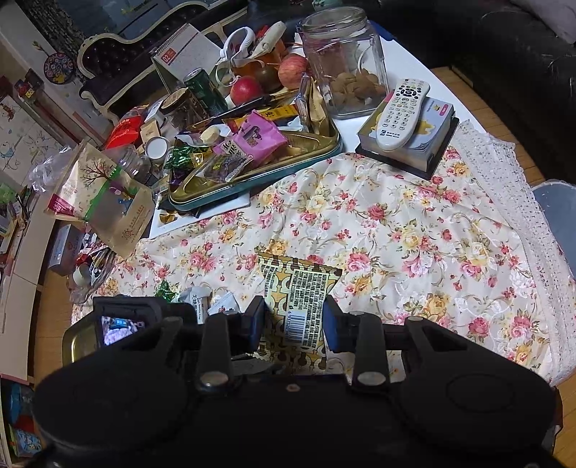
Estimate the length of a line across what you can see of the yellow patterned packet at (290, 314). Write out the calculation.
True size ≈ 5.5 cm
Opposite edges: (282, 363), (300, 259)
Size in pixels = sqrt((300 - 282)^2 + (363 - 259)^2) = 106 px
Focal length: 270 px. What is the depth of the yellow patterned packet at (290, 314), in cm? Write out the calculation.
Depth = focal length * true size / size in pixels = 270 * 5.5 / 106 = 14.0 cm
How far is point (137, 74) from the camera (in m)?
1.65
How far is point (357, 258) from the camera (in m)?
0.32
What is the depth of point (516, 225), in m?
0.25
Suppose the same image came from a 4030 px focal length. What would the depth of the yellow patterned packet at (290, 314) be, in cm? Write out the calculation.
Depth = focal length * true size / size in pixels = 4030 * 5.5 / 106 = 209.1 cm
